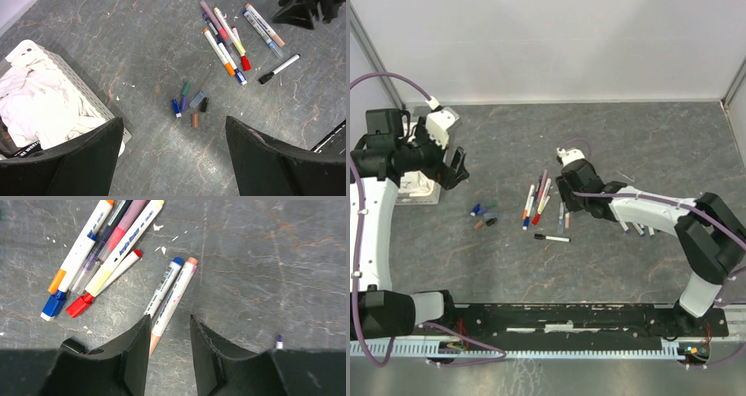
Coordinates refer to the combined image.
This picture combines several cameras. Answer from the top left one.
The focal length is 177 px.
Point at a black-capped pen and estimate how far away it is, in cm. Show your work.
Location: (281, 68)
Endpoints: (259, 82), (300, 55)
Apparent span = √((300 - 259)² + (82 - 55)²) = 49 px
Real span ≈ 10.7 cm
Distance = focal length × real span / apparent span = 177 × 10.7 / 49 = 38.7 cm
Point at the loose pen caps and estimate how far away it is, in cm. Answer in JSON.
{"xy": [183, 103], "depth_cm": 39.6}
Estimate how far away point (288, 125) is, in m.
0.391
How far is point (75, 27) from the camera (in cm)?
42.5
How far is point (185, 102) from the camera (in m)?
0.398
